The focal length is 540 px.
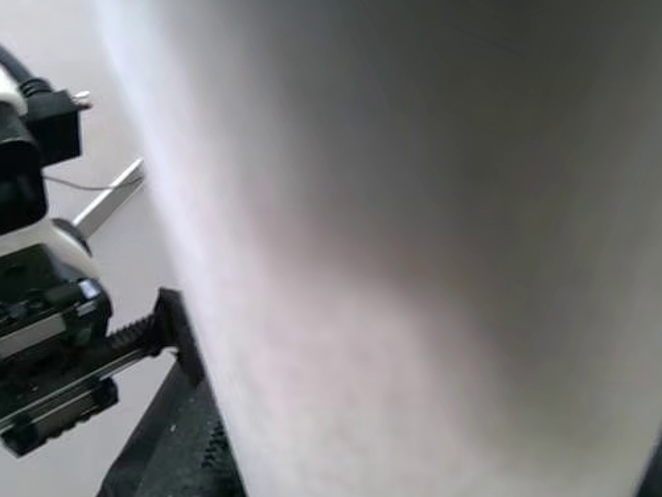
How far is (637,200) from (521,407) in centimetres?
2.3

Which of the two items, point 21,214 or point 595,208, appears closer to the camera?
point 595,208

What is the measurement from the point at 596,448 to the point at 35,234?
7.03 inches

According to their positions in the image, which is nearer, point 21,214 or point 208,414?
point 208,414

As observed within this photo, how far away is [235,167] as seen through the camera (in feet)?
0.15

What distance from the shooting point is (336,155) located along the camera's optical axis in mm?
44

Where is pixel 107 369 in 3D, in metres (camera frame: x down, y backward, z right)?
(0.044, -0.199, -0.081)

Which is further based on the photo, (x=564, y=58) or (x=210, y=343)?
(x=210, y=343)

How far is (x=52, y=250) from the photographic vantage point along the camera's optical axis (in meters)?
0.18

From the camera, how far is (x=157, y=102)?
4.8cm

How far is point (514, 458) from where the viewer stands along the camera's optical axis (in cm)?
5.6

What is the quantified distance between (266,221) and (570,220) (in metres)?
0.03

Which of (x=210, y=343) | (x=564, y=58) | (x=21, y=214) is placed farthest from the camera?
(x=21, y=214)

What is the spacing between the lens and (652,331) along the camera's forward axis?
51 mm

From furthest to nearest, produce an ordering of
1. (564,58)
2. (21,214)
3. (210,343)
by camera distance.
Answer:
1. (21,214)
2. (210,343)
3. (564,58)

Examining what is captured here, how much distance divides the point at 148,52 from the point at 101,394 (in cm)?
18.2

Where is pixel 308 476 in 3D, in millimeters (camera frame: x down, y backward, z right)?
(26, -61, -2)

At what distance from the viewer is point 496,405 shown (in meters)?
0.05

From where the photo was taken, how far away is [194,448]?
0.07 meters

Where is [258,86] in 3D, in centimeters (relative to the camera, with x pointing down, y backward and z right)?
(-1.3, -4.3, -0.6)

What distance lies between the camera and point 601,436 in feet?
0.18
